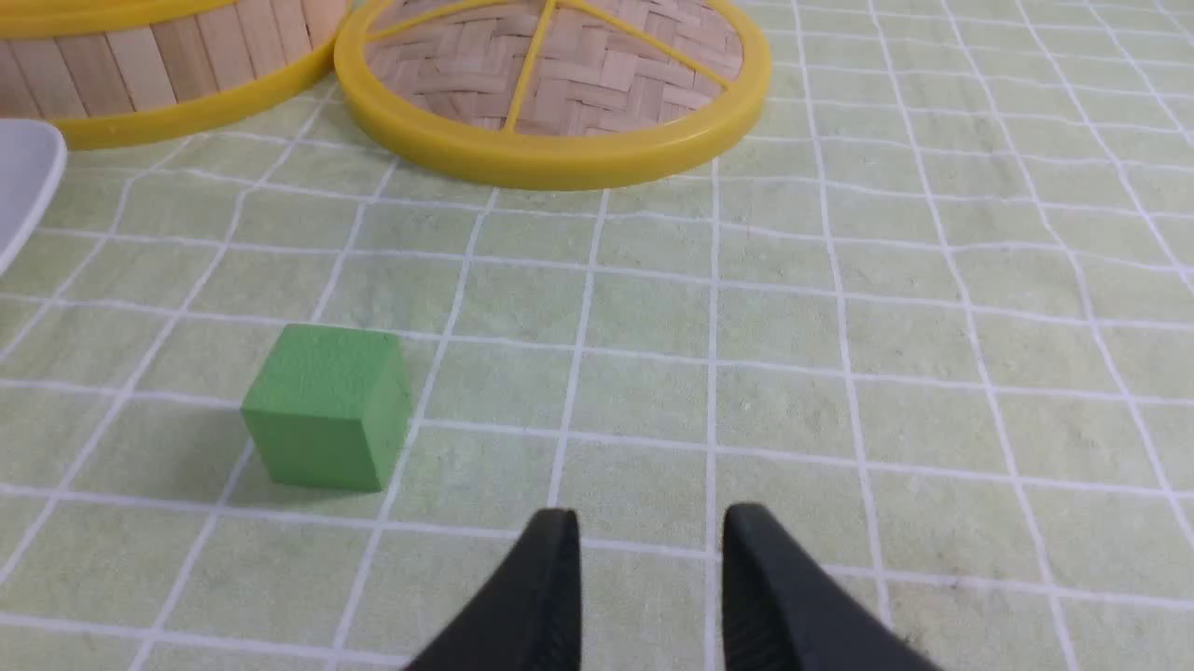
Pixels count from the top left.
What distance separates the green cube from the camera (centimetres)? 23.2 centimetres
Please check if the green cube's width goes beyond 3 centimetres. yes
